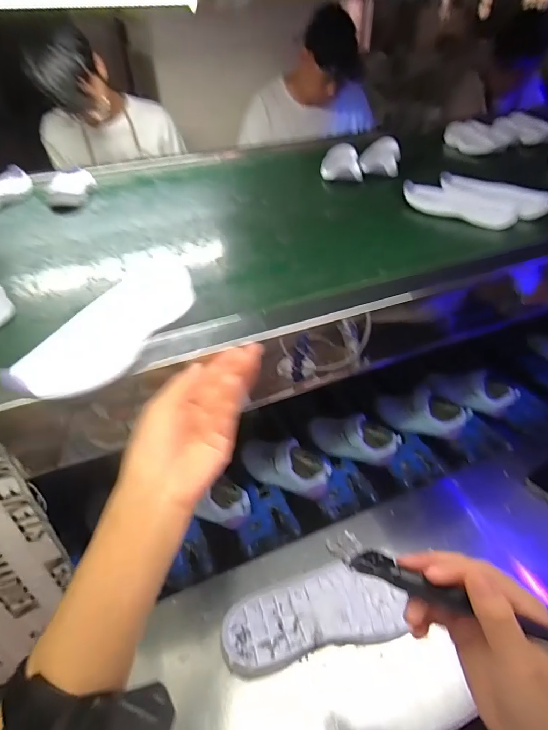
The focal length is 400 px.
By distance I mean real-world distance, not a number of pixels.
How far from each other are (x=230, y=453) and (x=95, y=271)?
1.065ft

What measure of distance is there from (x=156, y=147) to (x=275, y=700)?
1538 millimetres

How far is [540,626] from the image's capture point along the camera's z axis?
0.254 m

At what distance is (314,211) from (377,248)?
0.505 feet

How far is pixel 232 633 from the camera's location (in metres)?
0.473

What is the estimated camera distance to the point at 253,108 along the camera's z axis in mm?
1505

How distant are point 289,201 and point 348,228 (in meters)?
0.145

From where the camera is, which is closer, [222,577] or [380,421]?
[222,577]

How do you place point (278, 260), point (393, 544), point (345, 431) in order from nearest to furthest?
point (278, 260) → point (393, 544) → point (345, 431)

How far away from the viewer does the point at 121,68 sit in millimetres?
1968

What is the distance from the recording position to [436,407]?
72.6cm

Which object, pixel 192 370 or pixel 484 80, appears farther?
pixel 484 80

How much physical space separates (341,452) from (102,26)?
90.11 inches

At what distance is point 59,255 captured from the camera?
1.767 ft

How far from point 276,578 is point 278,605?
3.1 cm

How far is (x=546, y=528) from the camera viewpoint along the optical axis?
57.0 cm

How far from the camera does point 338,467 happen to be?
70.9 cm

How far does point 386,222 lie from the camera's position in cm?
59.0

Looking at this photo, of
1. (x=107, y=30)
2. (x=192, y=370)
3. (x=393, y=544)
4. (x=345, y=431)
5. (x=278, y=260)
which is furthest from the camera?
(x=107, y=30)

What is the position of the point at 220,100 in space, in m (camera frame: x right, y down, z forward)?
(-0.200, -0.991, 1.484)

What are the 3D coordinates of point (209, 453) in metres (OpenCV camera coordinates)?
(-0.048, 0.066, 0.295)

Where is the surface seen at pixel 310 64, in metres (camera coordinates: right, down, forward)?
(0.120, -0.978, 1.292)
